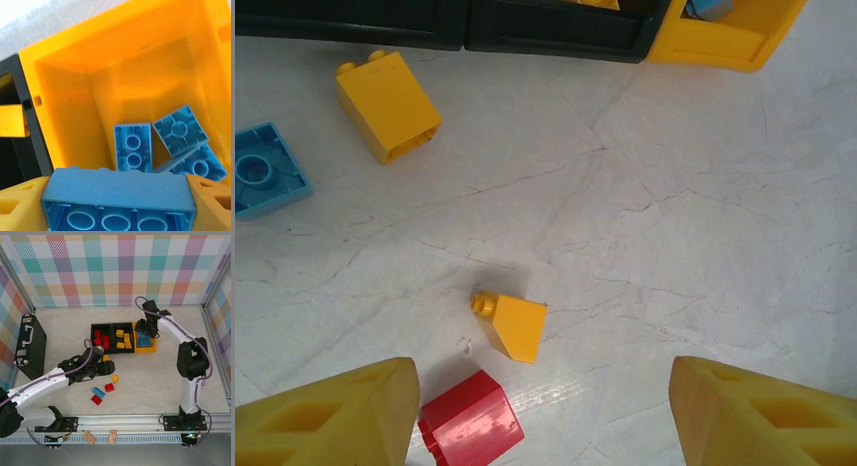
Q1. Tell me if the red lego at column 470, row 423 is nearer to the camera than 30 centimeters.
A1. Yes.

Q2. What's the camera depth reading for the yellow sloped lego at column 512, row 325? Answer in cm.
A2. 19.6 centimeters.

Q3. Where along the depth axis is pixel column 561, row 444, counting from the camera? Answer in cm.
A3. 23.9 centimeters.

Q4. how far away is pixel column 507, row 286 from the camera in this shot
Answer in cm.
A4. 23.0 centimeters.

Q5. does pixel column 591, row 366 sit further than 50 centimeters away from the lens
A5. No.

